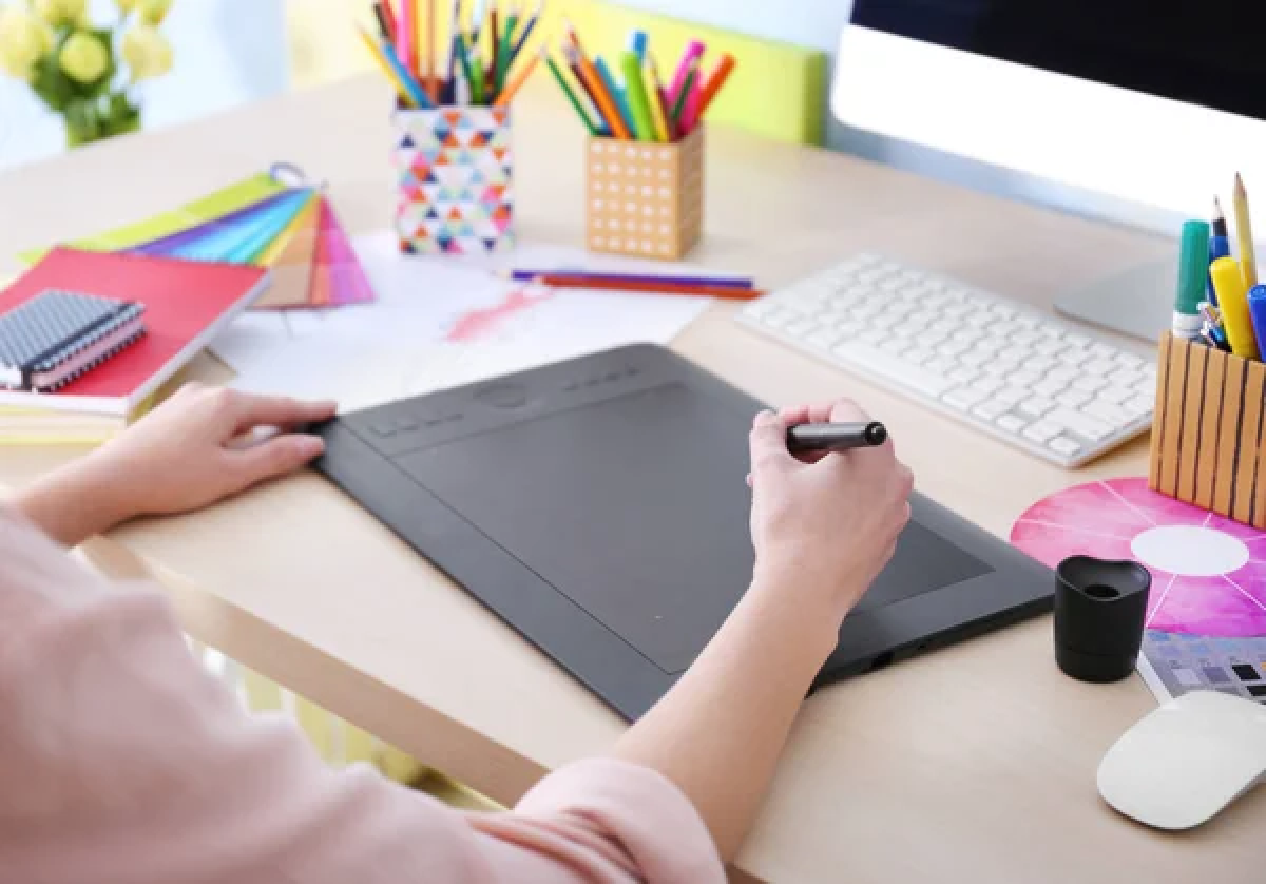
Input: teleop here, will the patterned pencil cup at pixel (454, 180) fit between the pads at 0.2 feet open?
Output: no
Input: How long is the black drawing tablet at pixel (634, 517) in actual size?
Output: roughly 1.4 feet
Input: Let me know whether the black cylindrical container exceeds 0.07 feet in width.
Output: yes
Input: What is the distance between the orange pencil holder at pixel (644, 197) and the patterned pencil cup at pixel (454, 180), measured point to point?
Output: roughly 0.4 feet
